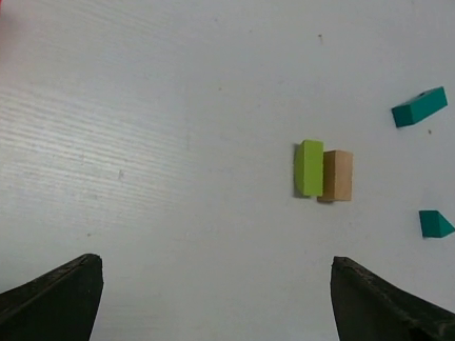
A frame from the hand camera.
Query: Pick the item nearer the photo's left edge: the tan block at column 337, row 175 or the teal bar?
Result: The tan block
Query: Sweeping the tan block at column 337, row 175 farther from the teal wedge: fingers go on which side of the tan block at column 337, row 175, right or left, in the camera view?
Result: Right
Query: Would the teal wedge be right of centre in a horizontally flipped copy of this image?
Result: No
Query: Which is nearer to bumping into the bottom border of the picture: the teal bar or the tan block at column 337, row 175?
Result: The tan block
Query: If the teal bar is struck on the side facing toward the yellow-green block at column 310, row 168, which way does it get knocked from the camera's view, left or right?
Result: Right
